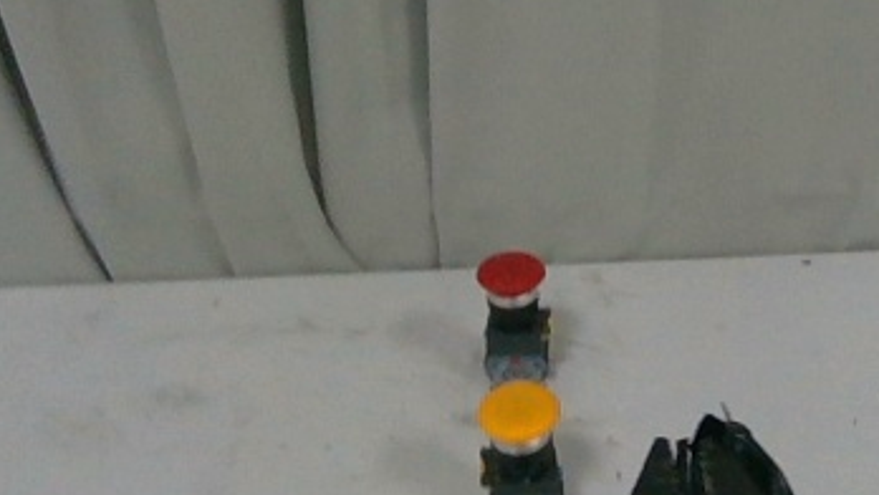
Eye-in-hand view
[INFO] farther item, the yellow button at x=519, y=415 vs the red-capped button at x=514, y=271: red-capped button
